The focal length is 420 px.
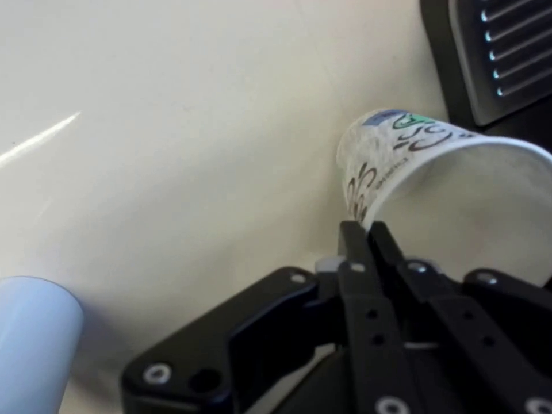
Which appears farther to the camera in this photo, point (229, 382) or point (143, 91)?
point (143, 91)

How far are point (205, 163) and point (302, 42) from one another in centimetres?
9.7

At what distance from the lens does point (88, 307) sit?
0.323 metres

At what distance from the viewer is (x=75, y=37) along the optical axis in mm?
233

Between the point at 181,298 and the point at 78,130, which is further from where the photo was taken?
the point at 181,298

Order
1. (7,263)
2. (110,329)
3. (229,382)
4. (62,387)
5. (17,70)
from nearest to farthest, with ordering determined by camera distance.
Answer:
(229,382) → (17,70) → (62,387) → (7,263) → (110,329)

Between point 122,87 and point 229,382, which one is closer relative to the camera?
point 229,382

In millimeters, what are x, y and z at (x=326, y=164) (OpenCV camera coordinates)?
(34, -29, 288)

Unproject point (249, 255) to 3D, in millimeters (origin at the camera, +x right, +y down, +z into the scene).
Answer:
(-20, 36, 317)

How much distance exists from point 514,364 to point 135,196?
0.820ft

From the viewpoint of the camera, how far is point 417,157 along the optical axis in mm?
159

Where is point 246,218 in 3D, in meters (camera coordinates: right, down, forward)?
(-0.021, 0.008, 0.301)

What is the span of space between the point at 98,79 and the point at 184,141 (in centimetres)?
5.9

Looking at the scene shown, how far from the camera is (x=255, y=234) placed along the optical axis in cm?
30.9

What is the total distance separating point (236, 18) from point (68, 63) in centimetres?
9.7

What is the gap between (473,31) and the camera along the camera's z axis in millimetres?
235

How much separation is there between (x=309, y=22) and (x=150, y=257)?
0.628 ft

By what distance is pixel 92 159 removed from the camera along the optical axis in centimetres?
26.7

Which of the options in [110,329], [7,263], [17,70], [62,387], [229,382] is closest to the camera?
[229,382]

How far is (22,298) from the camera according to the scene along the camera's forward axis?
273 mm

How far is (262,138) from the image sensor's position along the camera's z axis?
27.4 cm

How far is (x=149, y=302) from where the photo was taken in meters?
0.327

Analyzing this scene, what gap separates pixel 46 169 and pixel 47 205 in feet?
0.085
